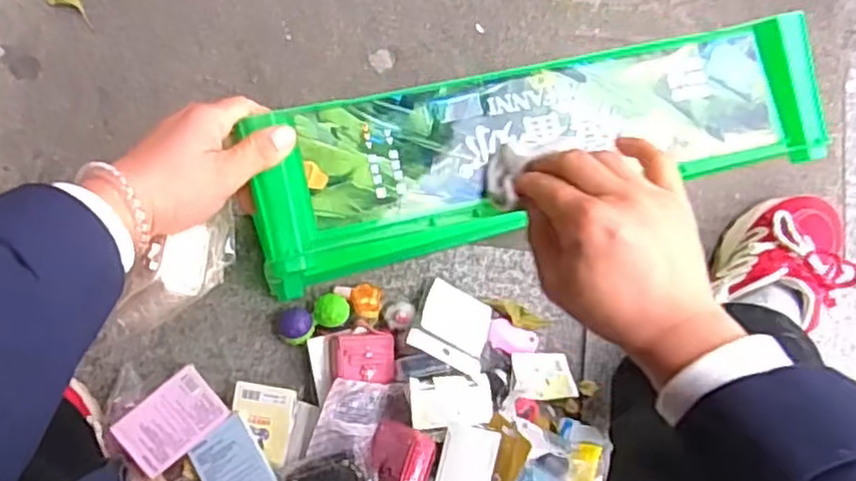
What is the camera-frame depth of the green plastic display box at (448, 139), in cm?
46.2
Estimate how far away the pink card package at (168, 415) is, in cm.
64.8
